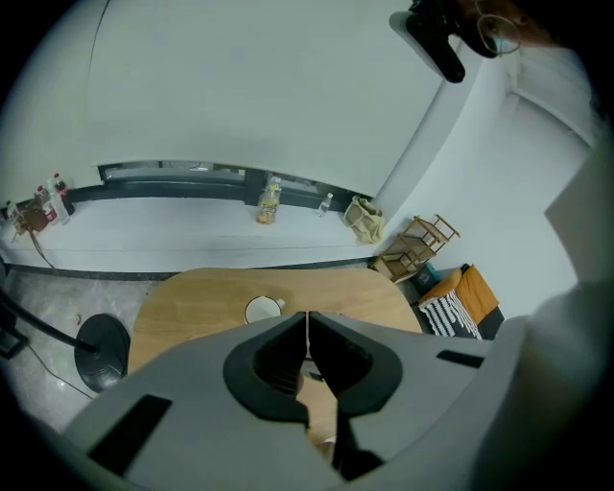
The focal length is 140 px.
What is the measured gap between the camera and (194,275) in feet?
1.155

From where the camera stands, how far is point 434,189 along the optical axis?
0.924 metres

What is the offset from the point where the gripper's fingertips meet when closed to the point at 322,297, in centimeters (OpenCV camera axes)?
(4.3, 12.6, 35.4)

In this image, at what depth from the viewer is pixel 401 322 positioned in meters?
0.501

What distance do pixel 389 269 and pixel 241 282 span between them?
1.321m

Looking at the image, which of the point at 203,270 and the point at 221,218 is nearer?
the point at 203,270

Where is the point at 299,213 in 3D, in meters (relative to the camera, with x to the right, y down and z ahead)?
(-0.049, -0.198, 0.921)

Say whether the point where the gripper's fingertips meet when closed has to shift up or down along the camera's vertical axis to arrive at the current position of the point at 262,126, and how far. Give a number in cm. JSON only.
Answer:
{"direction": "up", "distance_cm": 53.1}

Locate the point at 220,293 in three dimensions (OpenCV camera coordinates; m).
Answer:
(-0.240, 0.138, 0.353)

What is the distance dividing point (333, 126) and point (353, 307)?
79.3cm

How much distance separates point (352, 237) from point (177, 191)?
1118 mm

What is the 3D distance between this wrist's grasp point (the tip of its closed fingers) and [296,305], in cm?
33.4

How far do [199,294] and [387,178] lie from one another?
4.162 ft

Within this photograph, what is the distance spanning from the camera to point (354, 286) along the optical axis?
1.798ft

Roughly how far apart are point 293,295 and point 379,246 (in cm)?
113.6

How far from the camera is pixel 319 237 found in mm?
844

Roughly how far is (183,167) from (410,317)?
1414 mm

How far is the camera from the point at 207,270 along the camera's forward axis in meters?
0.380

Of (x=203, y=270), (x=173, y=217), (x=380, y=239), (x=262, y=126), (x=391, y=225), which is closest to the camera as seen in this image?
(x=203, y=270)

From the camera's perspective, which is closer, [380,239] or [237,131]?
[237,131]

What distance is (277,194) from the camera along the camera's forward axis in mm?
677

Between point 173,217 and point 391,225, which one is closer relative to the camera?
point 173,217

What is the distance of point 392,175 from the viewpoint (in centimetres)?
93.6

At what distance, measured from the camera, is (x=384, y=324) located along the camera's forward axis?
469 mm

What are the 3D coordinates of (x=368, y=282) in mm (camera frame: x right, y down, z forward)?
(268, 168, 594)

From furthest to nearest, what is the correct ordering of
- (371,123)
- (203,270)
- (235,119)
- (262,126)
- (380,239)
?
(380,239)
(371,123)
(262,126)
(235,119)
(203,270)

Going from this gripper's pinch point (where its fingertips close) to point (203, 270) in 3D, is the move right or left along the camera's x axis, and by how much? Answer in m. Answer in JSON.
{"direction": "left", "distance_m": 0.315}
